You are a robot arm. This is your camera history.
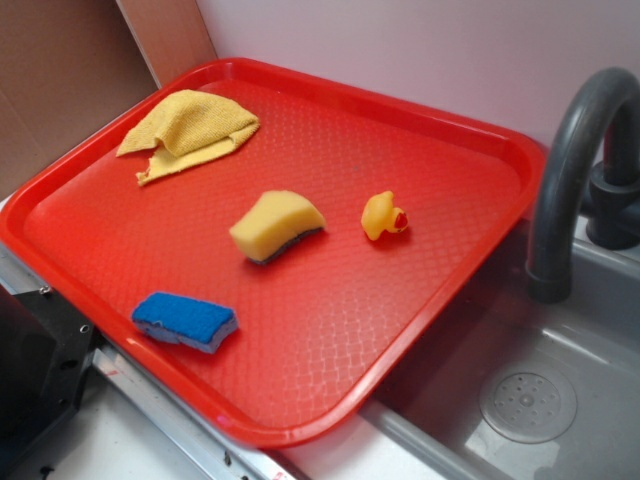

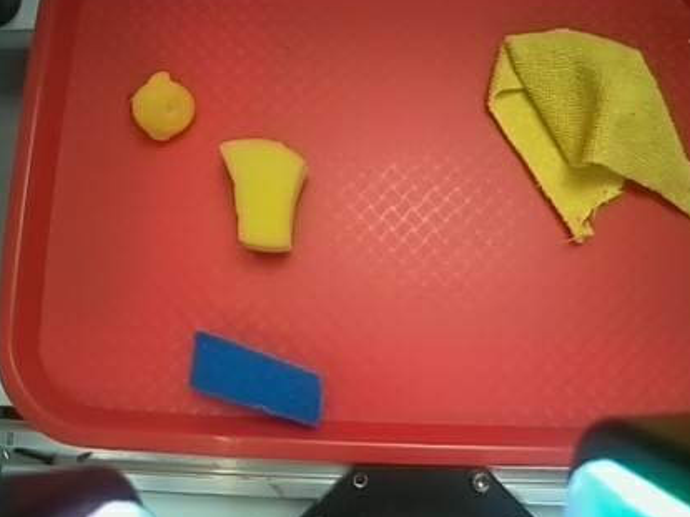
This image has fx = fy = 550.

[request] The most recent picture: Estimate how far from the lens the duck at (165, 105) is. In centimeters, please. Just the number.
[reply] 29.8
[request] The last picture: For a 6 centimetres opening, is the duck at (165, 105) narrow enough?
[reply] yep
